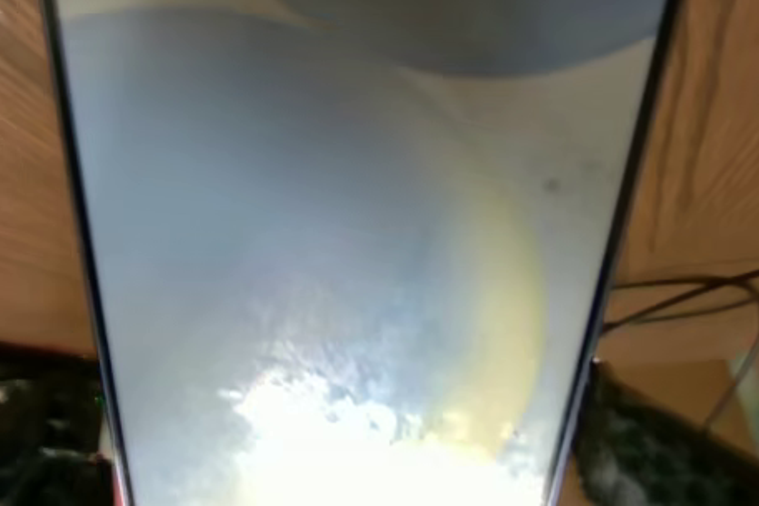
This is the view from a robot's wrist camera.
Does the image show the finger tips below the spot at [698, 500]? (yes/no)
No.
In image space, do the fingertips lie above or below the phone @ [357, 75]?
Below.
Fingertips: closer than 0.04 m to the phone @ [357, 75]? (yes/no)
No.
